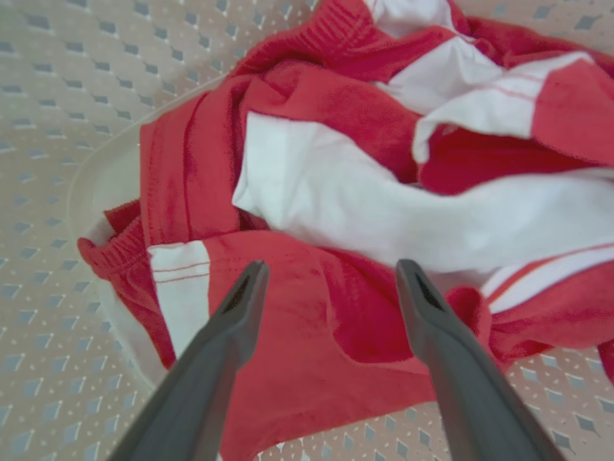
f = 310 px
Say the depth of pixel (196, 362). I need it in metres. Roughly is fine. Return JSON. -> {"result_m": 0.07}
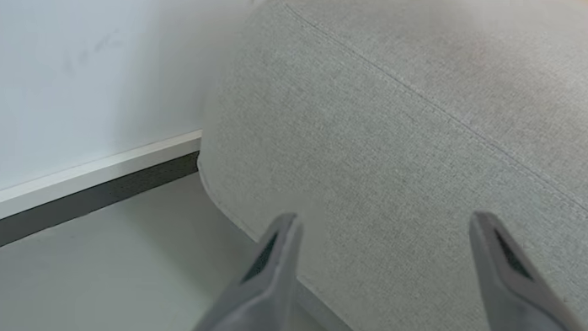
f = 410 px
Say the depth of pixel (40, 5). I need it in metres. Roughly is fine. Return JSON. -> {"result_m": 0.39}
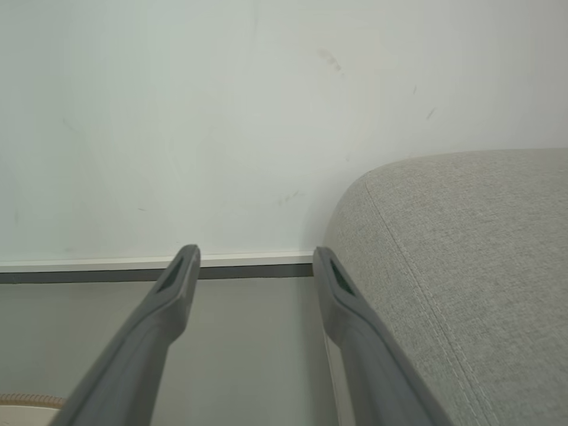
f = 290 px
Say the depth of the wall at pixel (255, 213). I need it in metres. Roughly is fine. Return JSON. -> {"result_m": 0.56}
